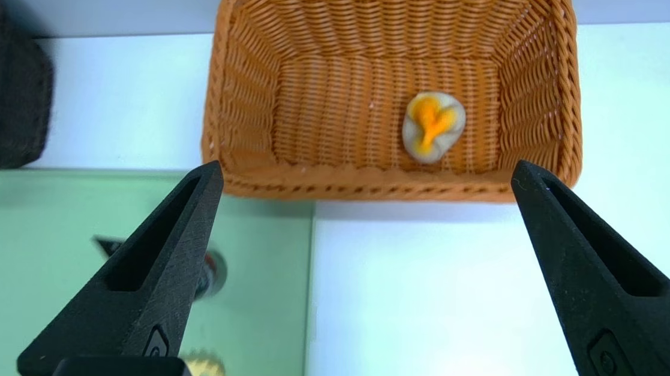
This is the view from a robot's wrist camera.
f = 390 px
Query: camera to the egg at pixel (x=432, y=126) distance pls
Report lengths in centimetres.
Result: 33.8 centimetres or so.
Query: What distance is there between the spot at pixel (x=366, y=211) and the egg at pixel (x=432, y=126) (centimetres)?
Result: They're about 10.6 centimetres apart.
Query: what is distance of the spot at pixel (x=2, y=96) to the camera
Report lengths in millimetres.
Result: 370 millimetres, roughly.
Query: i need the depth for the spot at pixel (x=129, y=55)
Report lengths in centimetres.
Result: Depth: 45.6 centimetres.
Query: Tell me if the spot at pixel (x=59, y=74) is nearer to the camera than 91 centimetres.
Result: yes
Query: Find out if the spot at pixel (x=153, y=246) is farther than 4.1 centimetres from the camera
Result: yes
